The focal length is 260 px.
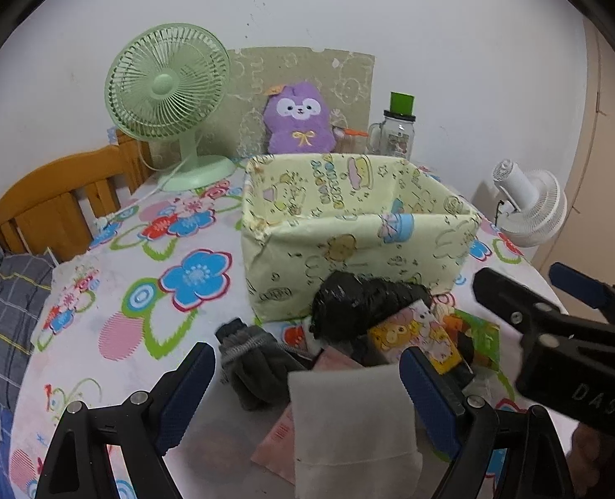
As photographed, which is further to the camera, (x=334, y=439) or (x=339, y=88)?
(x=339, y=88)

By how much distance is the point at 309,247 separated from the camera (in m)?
0.163

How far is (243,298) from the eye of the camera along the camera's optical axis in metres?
0.234

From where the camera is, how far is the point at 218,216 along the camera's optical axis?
1.171 feet

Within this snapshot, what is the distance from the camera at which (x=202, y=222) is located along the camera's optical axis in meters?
0.346

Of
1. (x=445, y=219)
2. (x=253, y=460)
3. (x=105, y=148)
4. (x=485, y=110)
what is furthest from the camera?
(x=485, y=110)

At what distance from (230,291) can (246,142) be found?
18.47 inches

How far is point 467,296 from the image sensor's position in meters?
0.242

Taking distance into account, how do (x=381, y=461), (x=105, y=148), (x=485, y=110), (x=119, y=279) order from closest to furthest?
(x=381, y=461) < (x=119, y=279) < (x=105, y=148) < (x=485, y=110)

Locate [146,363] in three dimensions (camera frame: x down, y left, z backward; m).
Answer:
(0.093, 0.137, -0.168)

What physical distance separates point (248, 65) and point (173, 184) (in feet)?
1.069

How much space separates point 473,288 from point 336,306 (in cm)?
8.4

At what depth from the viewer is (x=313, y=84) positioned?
20.47 inches

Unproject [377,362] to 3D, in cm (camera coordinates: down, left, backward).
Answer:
(7.7, -4.8, -15.9)

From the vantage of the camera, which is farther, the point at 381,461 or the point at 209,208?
the point at 209,208

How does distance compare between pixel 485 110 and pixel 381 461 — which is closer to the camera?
pixel 381 461

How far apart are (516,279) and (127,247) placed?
0.551 m

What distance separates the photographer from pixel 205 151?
0.576 metres

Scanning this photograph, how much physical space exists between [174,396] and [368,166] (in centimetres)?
30.0

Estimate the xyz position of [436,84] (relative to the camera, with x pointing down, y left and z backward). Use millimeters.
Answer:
(-465, -350, -529)

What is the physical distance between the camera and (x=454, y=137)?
62.8 centimetres

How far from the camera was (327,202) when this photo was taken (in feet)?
1.019

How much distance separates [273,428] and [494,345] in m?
0.187
